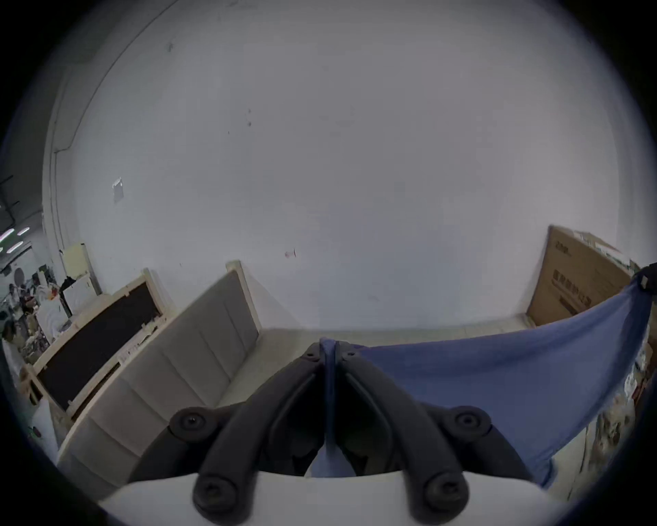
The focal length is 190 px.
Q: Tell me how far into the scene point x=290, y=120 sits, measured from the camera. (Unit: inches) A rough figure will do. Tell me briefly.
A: The distance from the camera to point x=290, y=120 is 22 in.
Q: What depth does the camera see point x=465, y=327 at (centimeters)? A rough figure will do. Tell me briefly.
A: From where the picture was taken, point x=465, y=327 is about 75 cm away.
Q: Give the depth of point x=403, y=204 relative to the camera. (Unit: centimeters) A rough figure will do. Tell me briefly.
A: The depth of point x=403, y=204 is 63 cm.
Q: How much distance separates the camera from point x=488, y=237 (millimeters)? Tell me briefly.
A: Relative to the camera, point x=488, y=237 sits at a depth of 610 mm.
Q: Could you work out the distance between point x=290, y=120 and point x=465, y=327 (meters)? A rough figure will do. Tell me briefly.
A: Measured in 3D, the distance from point x=290, y=120 to point x=465, y=327 is 1.15 m.
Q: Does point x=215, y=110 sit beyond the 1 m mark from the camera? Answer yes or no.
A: no
